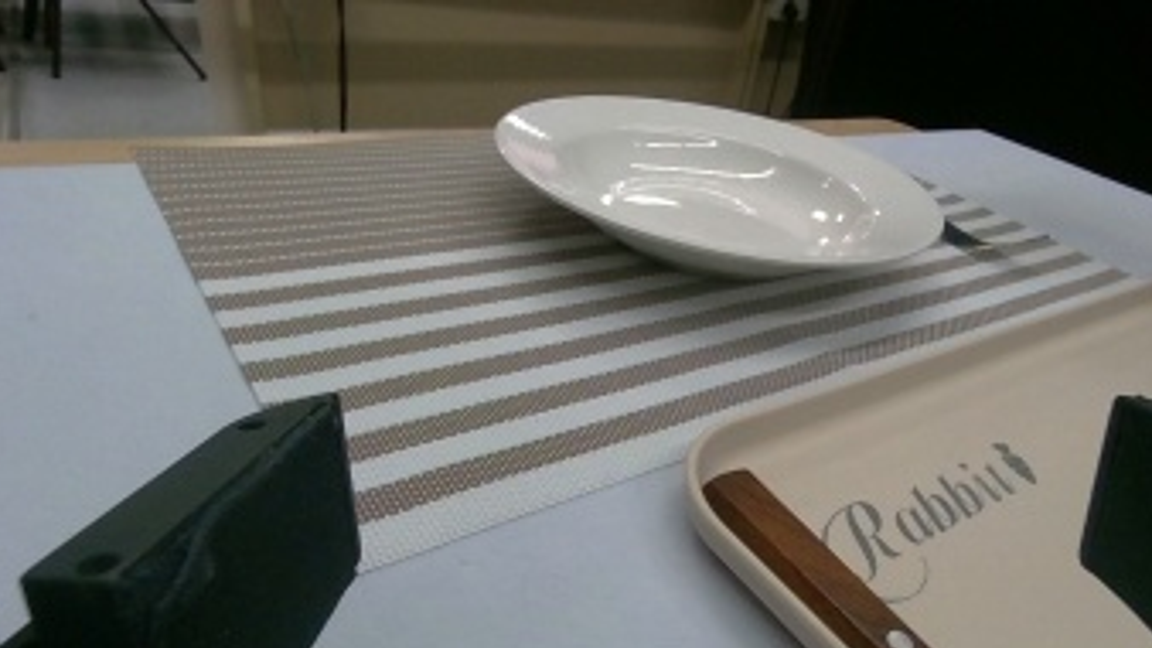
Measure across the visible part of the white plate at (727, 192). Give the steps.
Real size ~ 19.4 cm
Edge pixels: (502, 154), (939, 227)
Size in the image = sqrt((939 - 502)**2 + (227 - 154)**2) = 443 px
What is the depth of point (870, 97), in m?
1.544
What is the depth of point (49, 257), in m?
0.255
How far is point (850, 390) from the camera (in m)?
0.247
